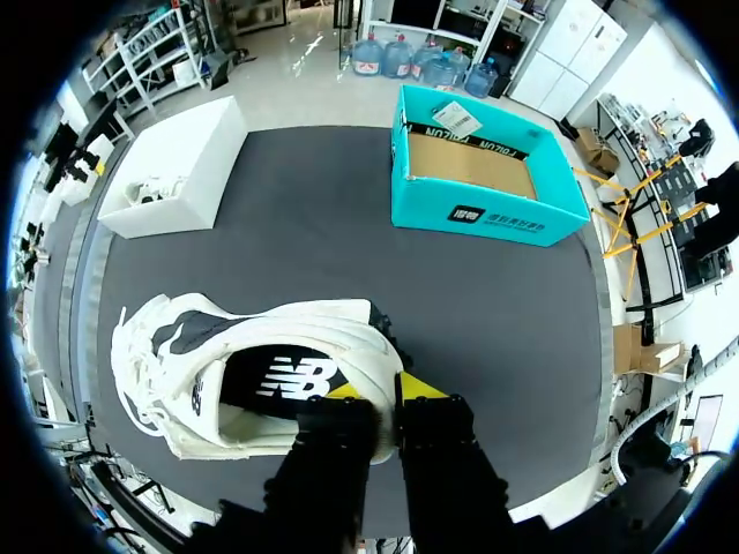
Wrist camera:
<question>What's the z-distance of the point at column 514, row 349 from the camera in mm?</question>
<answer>Roughly 438 mm</answer>
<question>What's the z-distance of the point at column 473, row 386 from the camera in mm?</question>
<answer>Roughly 410 mm</answer>
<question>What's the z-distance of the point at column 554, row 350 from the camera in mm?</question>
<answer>Roughly 450 mm</answer>
